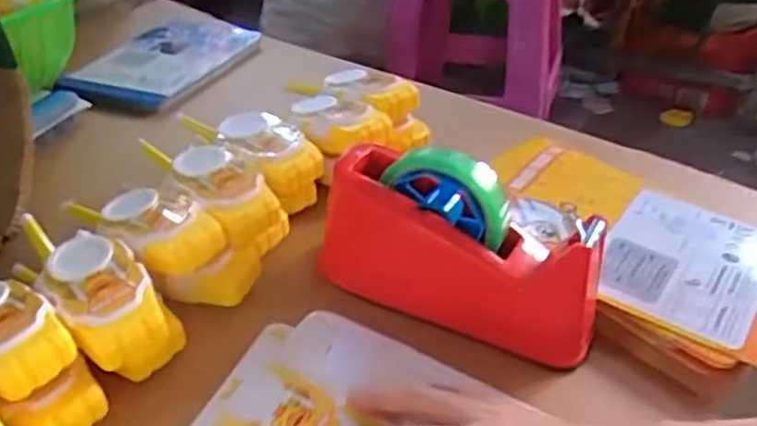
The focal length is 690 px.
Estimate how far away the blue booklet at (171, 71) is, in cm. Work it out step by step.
Edges: (59, 86), (259, 36)
Physical size ≈ 27.5 cm
Size in pixels = sqrt((259 - 59)^2 + (86 - 36)^2) = 206 px
Depth = focal length * physical size / size in pixels = 690 * 27.5 / 206 = 92.1 cm
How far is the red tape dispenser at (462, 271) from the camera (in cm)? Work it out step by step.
Edges: (327, 208), (597, 300)
Physical size ≈ 20.4 cm
Size in pixels = sqrt((597 - 327)^2 + (300 - 208)^2) = 285 px
Depth = focal length * physical size / size in pixels = 690 * 20.4 / 285 = 49.4 cm
